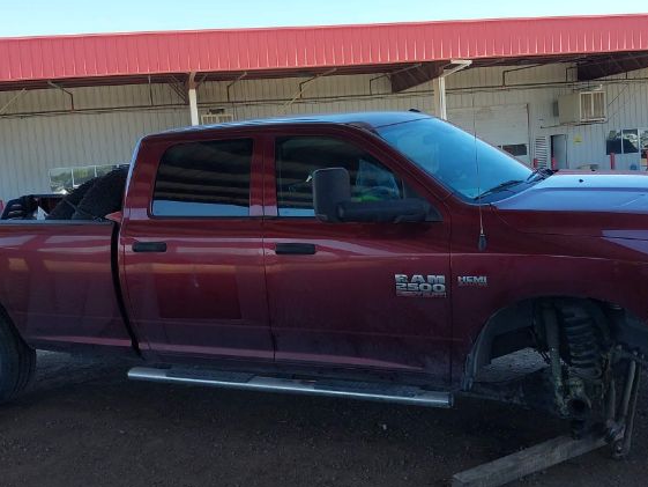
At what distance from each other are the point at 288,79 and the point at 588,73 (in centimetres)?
1248

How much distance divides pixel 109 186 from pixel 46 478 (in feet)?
7.22

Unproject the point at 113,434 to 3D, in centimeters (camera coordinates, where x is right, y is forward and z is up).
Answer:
(-137, 444, -124)

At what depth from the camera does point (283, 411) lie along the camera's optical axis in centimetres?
465

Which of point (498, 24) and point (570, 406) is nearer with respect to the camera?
point (570, 406)

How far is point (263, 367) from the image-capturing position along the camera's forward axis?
412 cm

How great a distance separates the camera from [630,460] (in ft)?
12.0

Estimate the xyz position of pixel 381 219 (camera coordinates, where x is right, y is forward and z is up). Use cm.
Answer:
(29, 339, 12)

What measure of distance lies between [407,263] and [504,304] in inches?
21.0

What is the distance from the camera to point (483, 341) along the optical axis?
3.55 m

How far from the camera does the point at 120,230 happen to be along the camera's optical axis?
432cm

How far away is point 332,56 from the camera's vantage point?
64.6 ft

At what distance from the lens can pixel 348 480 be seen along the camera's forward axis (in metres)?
3.63

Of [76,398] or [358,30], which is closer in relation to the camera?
[76,398]

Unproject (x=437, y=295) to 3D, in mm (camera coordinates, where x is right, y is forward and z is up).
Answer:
(588, 3502, -268)

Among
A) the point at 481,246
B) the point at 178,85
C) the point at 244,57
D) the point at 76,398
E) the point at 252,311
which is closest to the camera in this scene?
the point at 481,246

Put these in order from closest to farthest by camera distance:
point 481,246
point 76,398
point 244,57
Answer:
point 481,246 < point 76,398 < point 244,57

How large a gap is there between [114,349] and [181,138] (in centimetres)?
151

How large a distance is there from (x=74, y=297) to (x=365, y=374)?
6.83 feet

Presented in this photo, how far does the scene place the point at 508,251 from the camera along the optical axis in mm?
3316

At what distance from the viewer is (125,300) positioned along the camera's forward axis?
4362mm

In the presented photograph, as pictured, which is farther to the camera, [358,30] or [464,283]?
[358,30]

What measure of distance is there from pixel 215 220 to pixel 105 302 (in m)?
1.02
